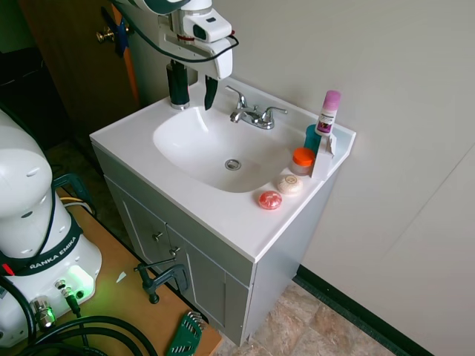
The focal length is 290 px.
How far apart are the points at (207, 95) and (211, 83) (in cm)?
3.2
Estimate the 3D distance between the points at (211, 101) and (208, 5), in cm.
19.9
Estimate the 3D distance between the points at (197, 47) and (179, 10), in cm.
7.5
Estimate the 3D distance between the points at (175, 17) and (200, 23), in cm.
5.3
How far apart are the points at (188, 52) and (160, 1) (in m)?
0.16
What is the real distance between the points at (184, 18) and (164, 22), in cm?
9.9
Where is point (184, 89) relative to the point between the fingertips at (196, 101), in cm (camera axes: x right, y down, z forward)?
-3.0, -3.2, 0.4
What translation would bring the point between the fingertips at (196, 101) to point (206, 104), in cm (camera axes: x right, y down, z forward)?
3.0, 1.7, -3.9
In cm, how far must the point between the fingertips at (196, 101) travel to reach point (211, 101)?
5.4
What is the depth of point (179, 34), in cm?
59.3
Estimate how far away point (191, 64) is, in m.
0.63
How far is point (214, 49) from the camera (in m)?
0.56
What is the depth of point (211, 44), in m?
0.55
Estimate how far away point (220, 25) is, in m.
0.55
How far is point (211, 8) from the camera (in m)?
0.57
